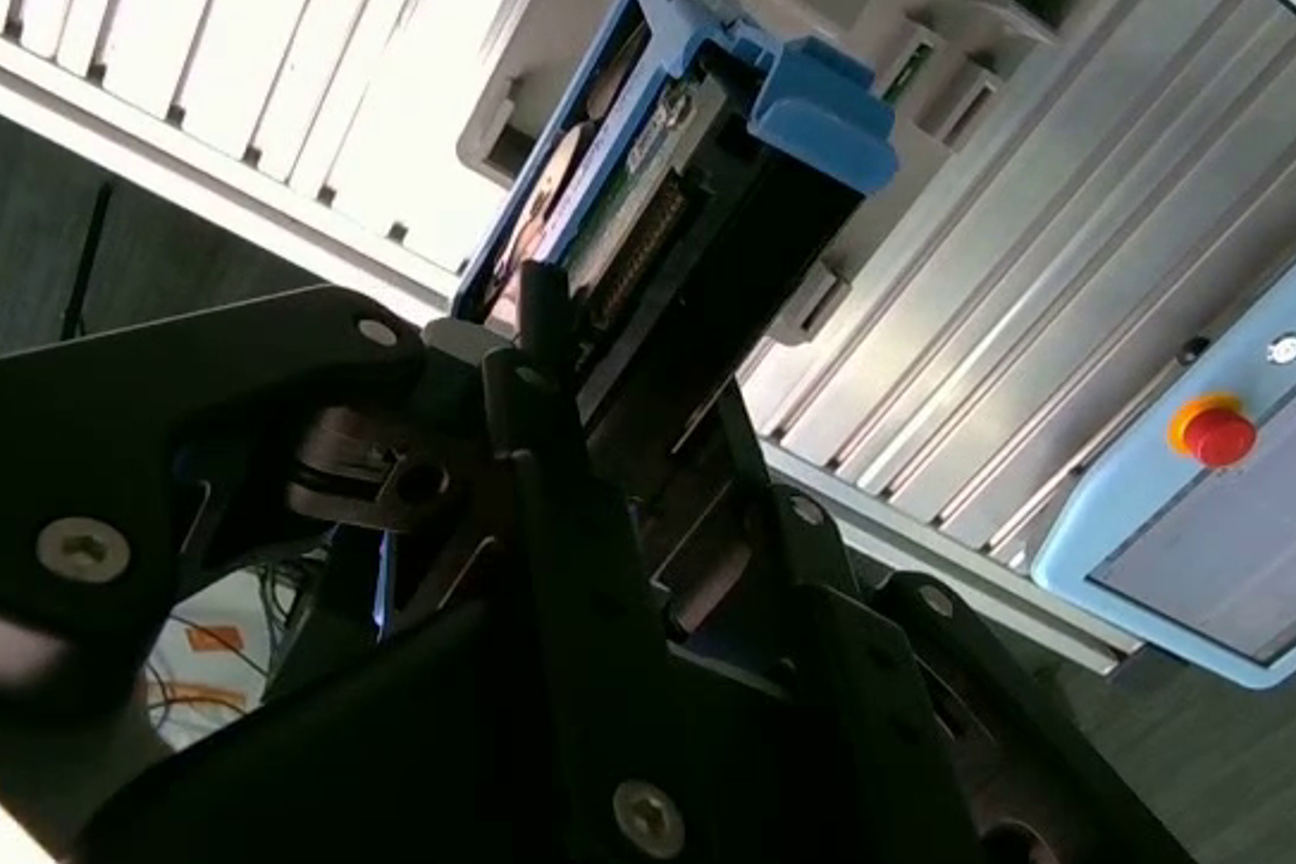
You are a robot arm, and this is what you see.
[INFO] true width of the red button: 3.1 centimetres
[INFO] the red button distance from viewpoint: 46.5 centimetres
